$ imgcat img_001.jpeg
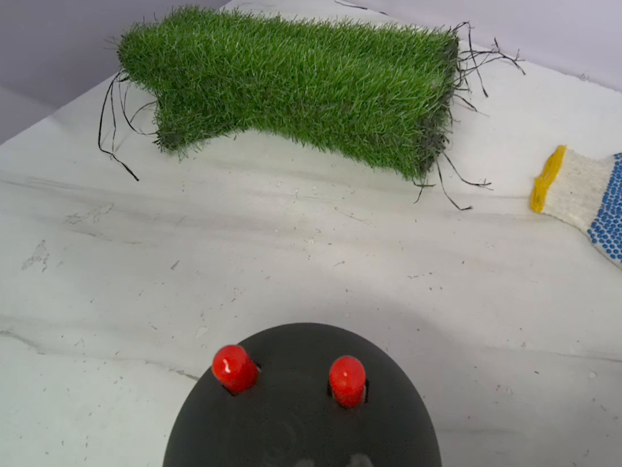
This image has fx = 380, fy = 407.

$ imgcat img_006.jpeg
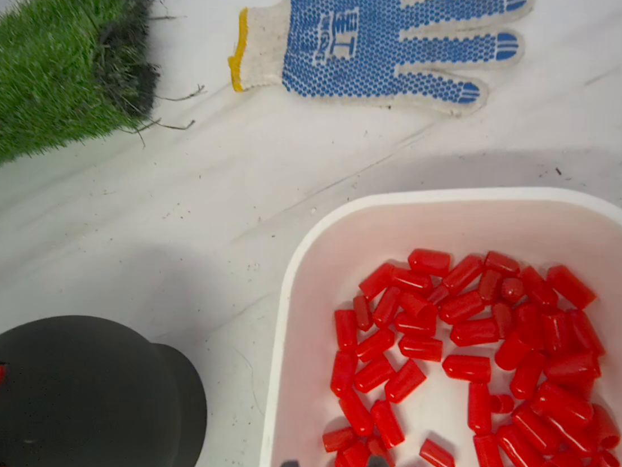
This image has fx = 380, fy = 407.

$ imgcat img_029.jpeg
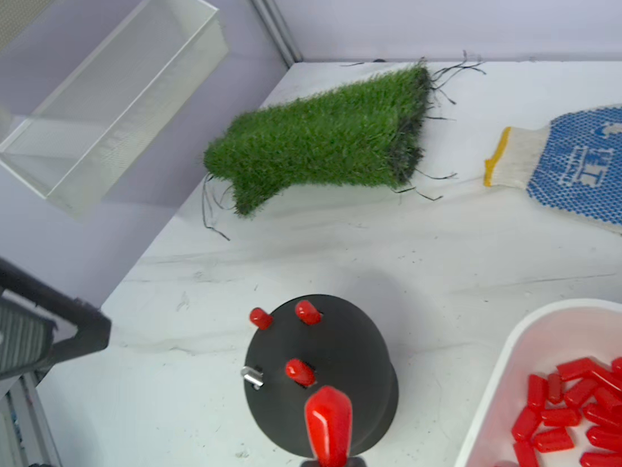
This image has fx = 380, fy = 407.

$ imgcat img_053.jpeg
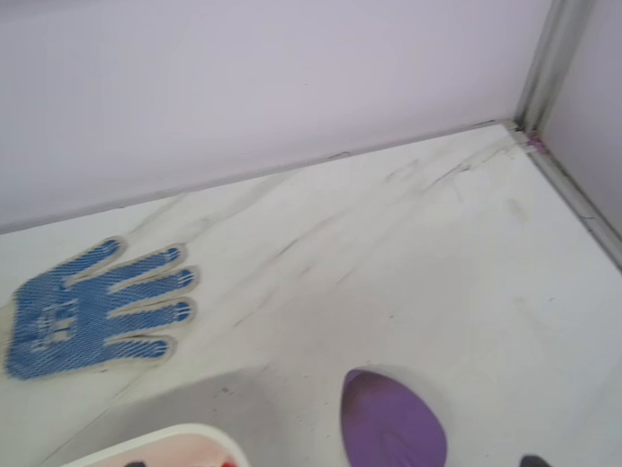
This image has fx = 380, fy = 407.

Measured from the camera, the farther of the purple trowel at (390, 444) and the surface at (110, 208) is the surface at (110, 208).
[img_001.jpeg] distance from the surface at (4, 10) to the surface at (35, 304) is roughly 323 mm
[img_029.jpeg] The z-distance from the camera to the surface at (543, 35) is 469 mm.
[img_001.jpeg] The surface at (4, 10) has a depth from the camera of 439 mm.
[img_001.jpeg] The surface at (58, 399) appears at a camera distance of 260 mm.
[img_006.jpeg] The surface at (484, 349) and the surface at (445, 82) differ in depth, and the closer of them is the surface at (484, 349).
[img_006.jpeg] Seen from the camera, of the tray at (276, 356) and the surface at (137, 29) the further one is the surface at (137, 29).
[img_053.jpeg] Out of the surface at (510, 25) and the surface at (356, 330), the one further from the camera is the surface at (510, 25).
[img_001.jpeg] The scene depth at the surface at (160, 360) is 267 mm.
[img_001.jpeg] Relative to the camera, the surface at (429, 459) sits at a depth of 131 mm.
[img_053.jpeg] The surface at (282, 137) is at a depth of 484 mm.
